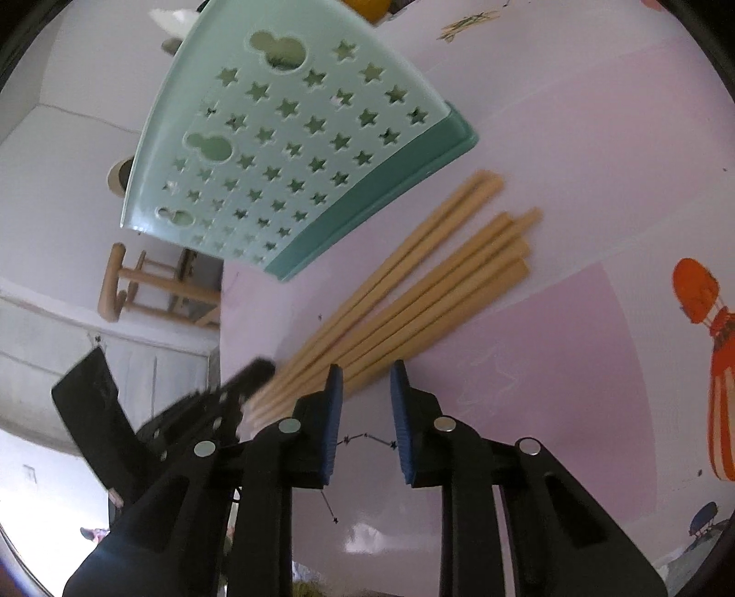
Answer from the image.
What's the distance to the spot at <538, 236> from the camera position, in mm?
Around 97 millimetres.
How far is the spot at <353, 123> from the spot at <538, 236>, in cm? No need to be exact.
Approximately 10 centimetres.
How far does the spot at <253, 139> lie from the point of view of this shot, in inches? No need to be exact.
Somewhere near 5 inches.
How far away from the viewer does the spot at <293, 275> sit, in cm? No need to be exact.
Its depth is about 22 centimetres.
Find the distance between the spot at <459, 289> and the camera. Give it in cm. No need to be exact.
About 12 centimetres from the camera.
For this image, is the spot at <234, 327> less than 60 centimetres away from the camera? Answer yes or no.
Yes
